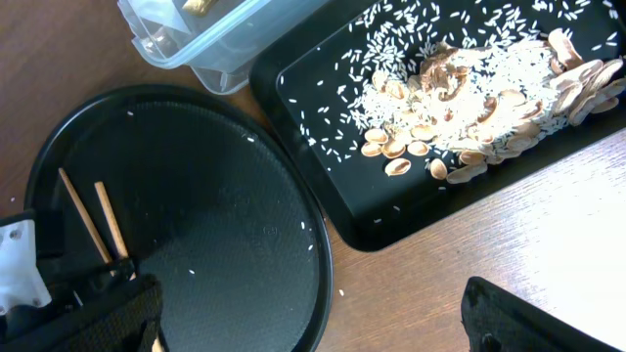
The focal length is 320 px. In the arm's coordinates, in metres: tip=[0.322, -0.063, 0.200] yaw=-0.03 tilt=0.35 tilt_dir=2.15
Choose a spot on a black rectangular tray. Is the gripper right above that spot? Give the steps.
Black rectangular tray: pixel (362, 196)
Spot straight below the gripper: (357, 183)
Error right in the picture ≈ 0.004 m
Error up in the picture ≈ -0.012 m
Picture right, in the arm's axes = (cos(yaw), sin(yaw)) = (cos(-0.03), sin(-0.03)) = (1.000, -0.030)
Picture up, in the arm's axes = (-sin(yaw), cos(yaw)) = (0.030, 1.000)
Move = error right × picture right + error up × picture up = 0.004 × (1.000, -0.030) + (-0.012) × (0.030, 1.000) = (0.004, -0.012) m
New position = tip + move = (0.322, -0.063) + (0.004, -0.012) = (0.326, -0.075) m
Length of the move = √(0.004² + (-0.012)²) = 0.013 m
Lined up (within 0.02 m)? 0.013 < 0.02, so yes
